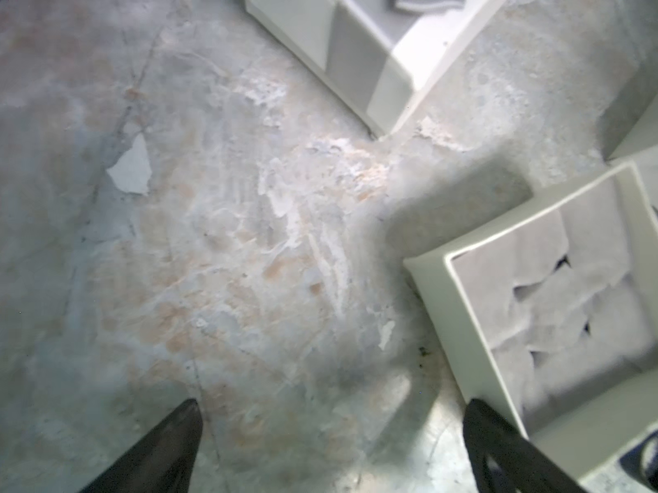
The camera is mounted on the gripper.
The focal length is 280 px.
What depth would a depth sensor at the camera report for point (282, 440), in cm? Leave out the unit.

10.1

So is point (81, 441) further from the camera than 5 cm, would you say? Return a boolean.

True

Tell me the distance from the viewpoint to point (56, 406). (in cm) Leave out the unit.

9.5

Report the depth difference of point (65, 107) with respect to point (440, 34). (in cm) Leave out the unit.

2.6

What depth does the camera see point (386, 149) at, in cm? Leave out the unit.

11.5

